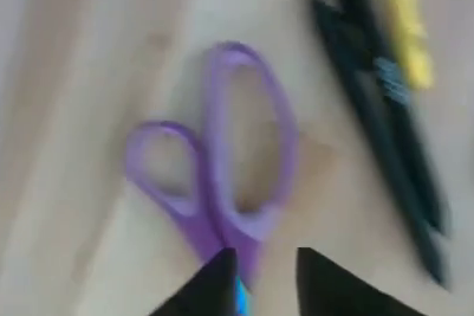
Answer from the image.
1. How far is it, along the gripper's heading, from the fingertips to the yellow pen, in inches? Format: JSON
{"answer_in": 3.3}
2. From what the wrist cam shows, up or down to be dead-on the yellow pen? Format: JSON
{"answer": "up"}
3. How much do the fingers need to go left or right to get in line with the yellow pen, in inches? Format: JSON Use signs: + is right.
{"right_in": 2.4}
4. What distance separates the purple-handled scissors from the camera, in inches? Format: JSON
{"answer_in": 6.8}
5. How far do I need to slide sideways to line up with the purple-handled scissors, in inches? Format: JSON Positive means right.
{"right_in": -0.8}
